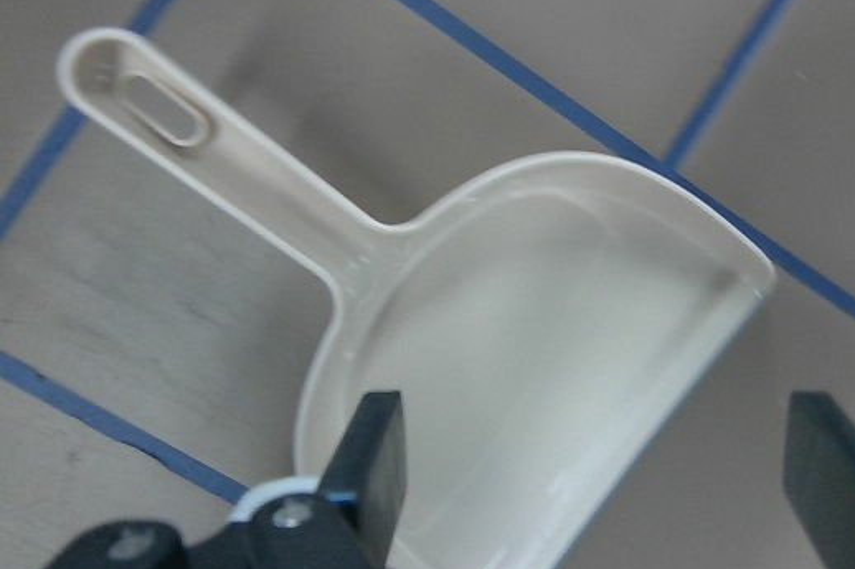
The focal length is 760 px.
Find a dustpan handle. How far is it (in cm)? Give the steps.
Location: (116, 78)
Endpoints: (70, 43), (360, 260)
Size in the image = sqrt((360 - 70)^2 + (260 - 43)^2) = 362 px
Physical size ≈ 15.4 cm
Distance = focal length * physical size / size in the image = 760 * 15.4 / 362 = 32.3 cm
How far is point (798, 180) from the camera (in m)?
0.390
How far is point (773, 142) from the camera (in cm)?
38.9
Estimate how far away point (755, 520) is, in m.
0.384
